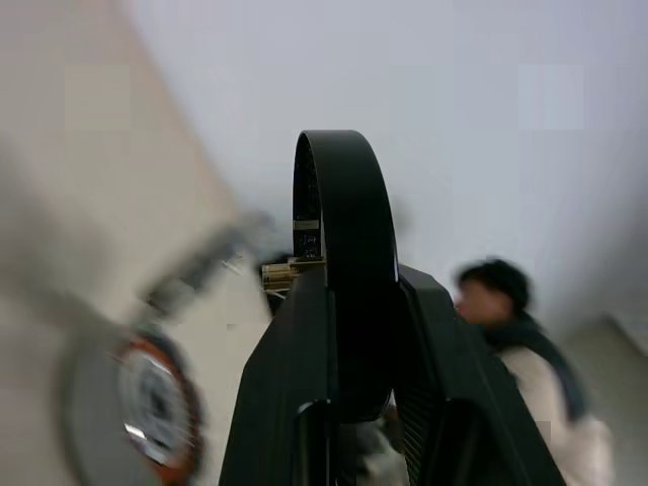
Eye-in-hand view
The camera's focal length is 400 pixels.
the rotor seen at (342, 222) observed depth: 81mm
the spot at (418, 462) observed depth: 67mm
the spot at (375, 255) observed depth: 78mm
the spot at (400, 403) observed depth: 74mm
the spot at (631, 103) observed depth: 852mm
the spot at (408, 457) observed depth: 72mm
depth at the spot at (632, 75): 832mm
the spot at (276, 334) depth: 68mm
